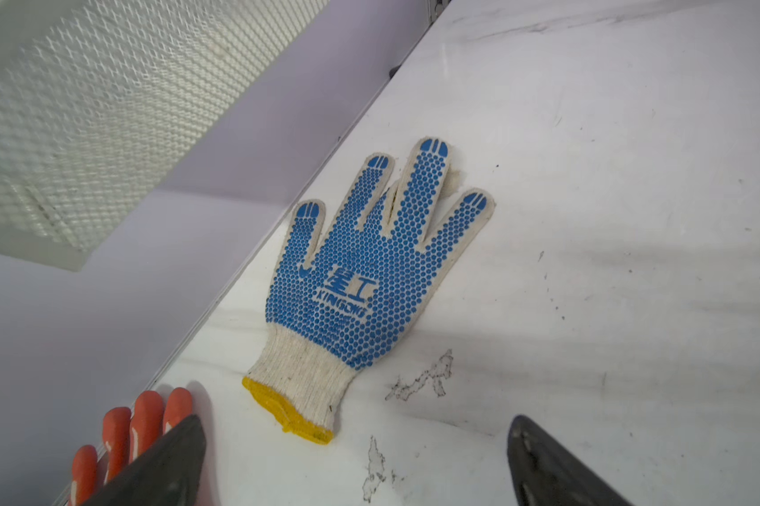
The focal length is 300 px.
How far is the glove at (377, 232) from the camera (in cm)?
20.1
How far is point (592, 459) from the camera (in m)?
0.141
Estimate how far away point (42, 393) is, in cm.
21.9
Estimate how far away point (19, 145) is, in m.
0.072
